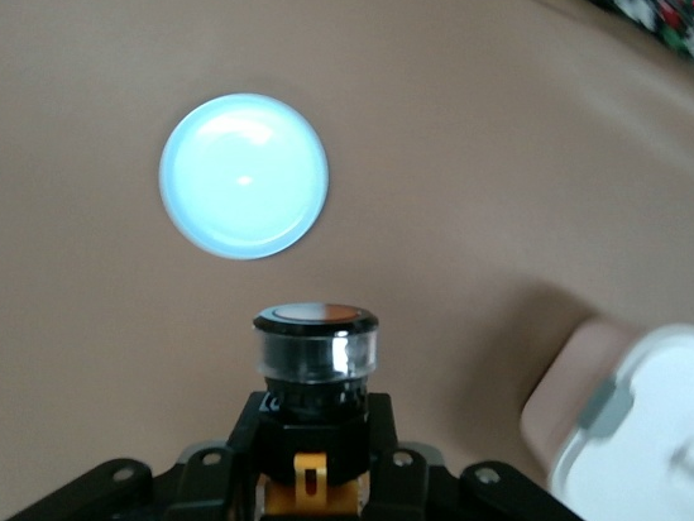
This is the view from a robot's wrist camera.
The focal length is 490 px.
### Distance from camera: which is greater, the orange switch at column 316, row 342 or the point at column 659, row 123?
the point at column 659, row 123

### Camera-to-point at column 484, row 503 range?
102 millimeters

### The point at column 263, row 140 is less than 250 millimeters from camera, true?
no

### Give an estimate of the distance between the orange switch at column 316, row 342 and the point at column 379, row 371.
521 millimeters

### Please estimate how far the point at column 259, row 46 lies from the point at column 235, row 335.
343 millimeters

### Can you tell how far the point at column 288, row 84 is from the camera?
564 millimeters

